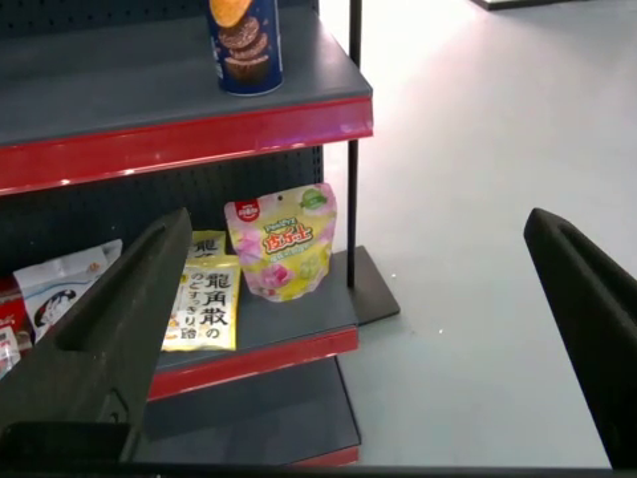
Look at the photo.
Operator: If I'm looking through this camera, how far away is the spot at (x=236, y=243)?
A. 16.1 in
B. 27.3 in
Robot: B
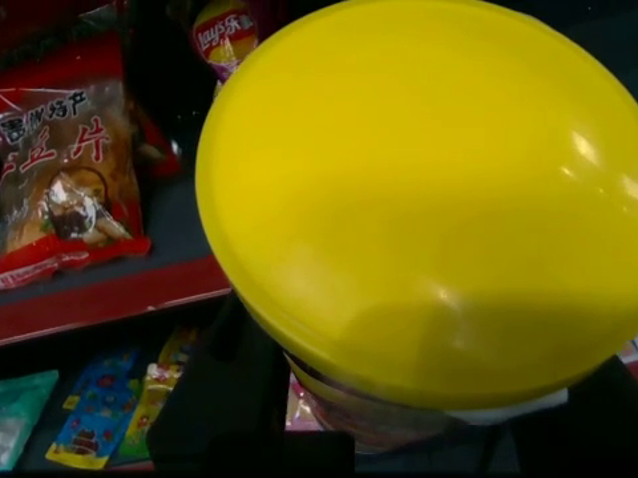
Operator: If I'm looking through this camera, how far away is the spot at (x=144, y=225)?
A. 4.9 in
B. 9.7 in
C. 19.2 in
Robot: C
